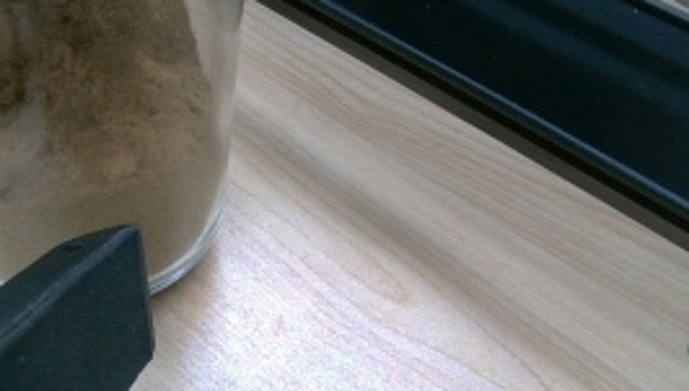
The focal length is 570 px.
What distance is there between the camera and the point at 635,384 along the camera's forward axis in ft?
0.434

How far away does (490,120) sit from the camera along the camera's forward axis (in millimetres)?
206

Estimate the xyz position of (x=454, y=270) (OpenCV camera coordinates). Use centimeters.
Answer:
(2.9, 2.0, 14.6)

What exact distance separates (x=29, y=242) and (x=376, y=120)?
11.7cm

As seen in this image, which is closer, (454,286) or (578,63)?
(454,286)

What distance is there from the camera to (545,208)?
0.175 metres

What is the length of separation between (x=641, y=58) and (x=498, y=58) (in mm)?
89

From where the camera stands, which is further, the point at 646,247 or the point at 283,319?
the point at 646,247

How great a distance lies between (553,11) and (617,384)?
0.213 meters

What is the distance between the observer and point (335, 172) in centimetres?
16.4

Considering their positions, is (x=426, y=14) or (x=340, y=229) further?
(x=426, y=14)

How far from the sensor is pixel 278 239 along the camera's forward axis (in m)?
0.140

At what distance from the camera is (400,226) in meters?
0.154

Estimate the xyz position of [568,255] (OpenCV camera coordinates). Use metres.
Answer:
(0.066, 0.017, 0.161)

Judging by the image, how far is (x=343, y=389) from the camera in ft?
0.377

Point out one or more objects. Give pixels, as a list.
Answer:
- spice jar [66, 89]

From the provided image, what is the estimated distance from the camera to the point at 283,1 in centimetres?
23.7

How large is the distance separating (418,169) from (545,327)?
0.061 metres
